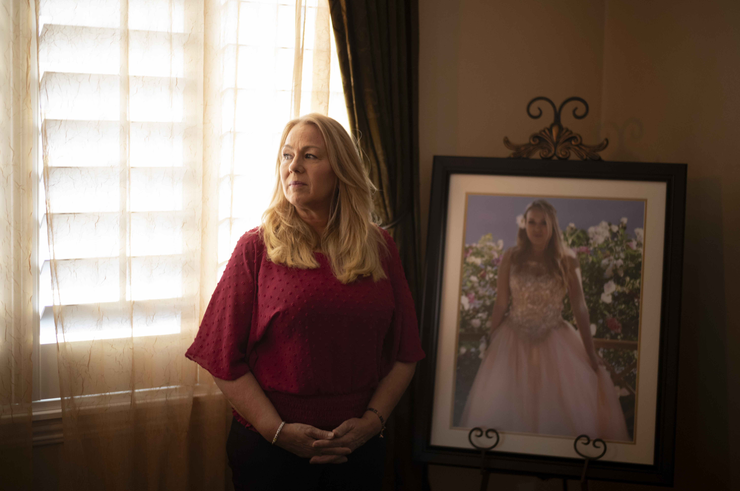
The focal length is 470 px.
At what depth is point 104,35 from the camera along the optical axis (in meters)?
1.58

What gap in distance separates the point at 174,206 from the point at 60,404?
0.78 meters

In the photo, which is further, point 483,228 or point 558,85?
point 558,85

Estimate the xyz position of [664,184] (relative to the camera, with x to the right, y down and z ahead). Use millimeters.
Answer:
(1108, -228, 1750)

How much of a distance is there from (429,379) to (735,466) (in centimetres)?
117

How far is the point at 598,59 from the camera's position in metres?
2.34

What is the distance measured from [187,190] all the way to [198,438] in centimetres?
95

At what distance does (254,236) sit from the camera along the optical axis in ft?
4.68

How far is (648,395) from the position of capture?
167 centimetres

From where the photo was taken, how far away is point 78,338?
1.60 m

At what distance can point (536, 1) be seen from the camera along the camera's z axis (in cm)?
226

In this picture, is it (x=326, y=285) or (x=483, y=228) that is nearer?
(x=326, y=285)

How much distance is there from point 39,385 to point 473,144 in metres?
2.01

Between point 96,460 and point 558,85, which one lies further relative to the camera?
point 558,85

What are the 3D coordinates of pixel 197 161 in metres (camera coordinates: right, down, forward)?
(-0.64, -0.31, 1.71)

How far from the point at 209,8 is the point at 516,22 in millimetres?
1414

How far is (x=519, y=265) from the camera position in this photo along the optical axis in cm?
177

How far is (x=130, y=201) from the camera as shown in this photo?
164 centimetres

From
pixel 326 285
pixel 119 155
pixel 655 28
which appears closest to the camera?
pixel 326 285

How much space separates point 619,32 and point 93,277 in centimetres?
254

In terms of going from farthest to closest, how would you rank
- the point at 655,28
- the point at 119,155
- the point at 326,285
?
the point at 655,28 → the point at 119,155 → the point at 326,285

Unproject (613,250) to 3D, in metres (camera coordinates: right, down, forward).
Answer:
(0.92, 0.02, 1.75)

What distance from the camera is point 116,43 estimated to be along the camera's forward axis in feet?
5.24
